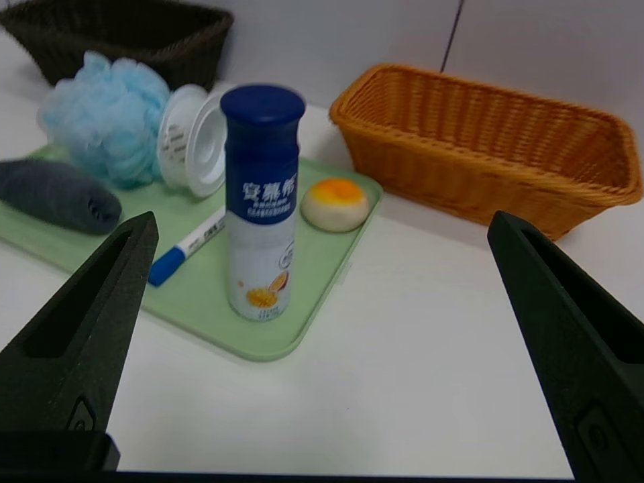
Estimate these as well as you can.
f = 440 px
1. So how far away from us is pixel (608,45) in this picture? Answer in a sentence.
In this image, the depth of pixel (608,45) is roughly 19.2 in.
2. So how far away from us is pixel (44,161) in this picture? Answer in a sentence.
In this image, the depth of pixel (44,161) is roughly 14.7 in.
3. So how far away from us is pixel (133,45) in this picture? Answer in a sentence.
In this image, the depth of pixel (133,45) is roughly 27.2 in.
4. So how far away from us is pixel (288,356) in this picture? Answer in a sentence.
In this image, the depth of pixel (288,356) is roughly 12.9 in.
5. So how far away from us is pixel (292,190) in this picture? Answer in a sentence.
In this image, the depth of pixel (292,190) is roughly 10.7 in.
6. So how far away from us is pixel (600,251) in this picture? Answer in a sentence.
In this image, the depth of pixel (600,251) is roughly 18.9 in.
